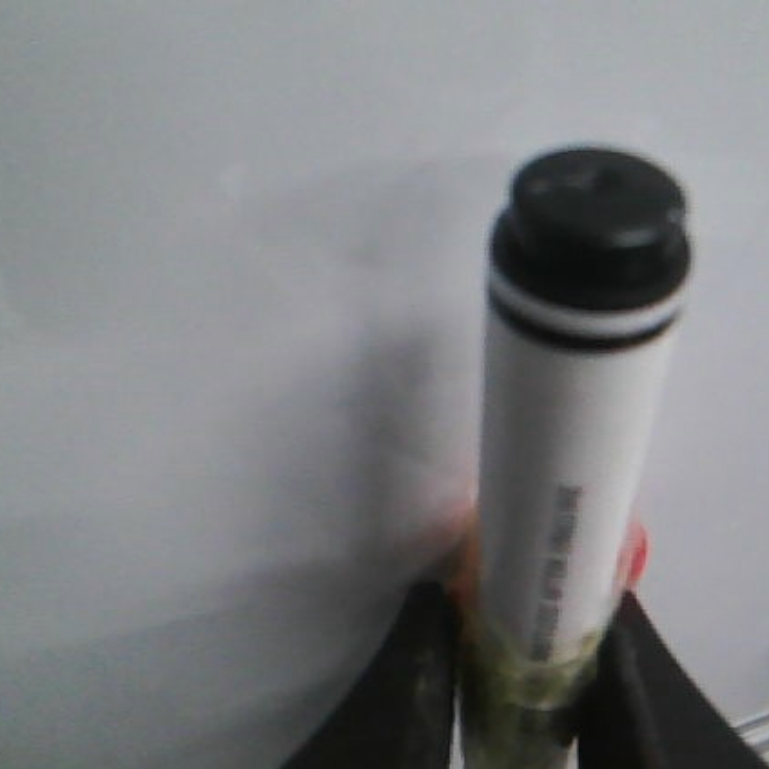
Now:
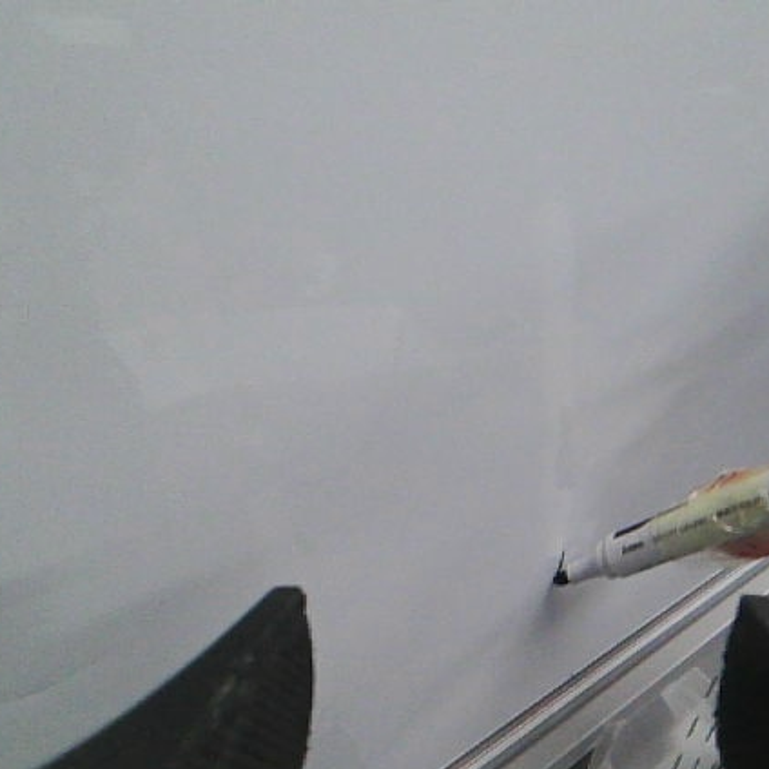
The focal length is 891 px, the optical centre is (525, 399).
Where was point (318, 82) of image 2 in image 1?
out of view
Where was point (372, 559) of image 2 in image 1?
out of view
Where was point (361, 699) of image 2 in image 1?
out of view
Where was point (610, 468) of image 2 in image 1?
out of view
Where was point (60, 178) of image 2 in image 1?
out of view
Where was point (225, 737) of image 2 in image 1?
on the gripper
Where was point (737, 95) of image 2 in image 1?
out of view
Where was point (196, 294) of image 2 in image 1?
out of view
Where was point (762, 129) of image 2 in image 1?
out of view
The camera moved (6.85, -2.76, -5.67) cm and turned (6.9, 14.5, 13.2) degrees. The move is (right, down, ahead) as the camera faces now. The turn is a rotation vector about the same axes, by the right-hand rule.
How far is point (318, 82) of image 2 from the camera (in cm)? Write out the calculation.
Match in image 1: out of view, so can't triangulate
Depth ≈ 14.4 cm
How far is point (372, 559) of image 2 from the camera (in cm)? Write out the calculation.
Match in image 1: out of view, so can't triangulate
Depth ≈ 22.2 cm
